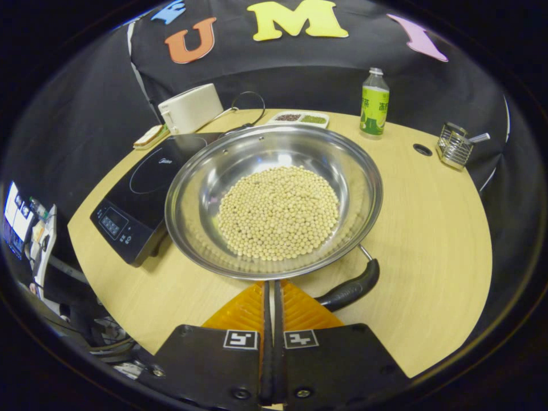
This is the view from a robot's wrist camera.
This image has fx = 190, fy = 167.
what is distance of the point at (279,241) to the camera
221 millimetres

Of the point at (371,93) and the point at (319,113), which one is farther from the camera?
The point at (319,113)

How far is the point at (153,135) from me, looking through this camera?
553 millimetres

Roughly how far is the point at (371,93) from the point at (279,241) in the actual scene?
394 millimetres

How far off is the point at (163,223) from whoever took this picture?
239 millimetres

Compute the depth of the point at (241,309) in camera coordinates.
97 millimetres

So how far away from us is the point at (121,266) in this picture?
242 millimetres

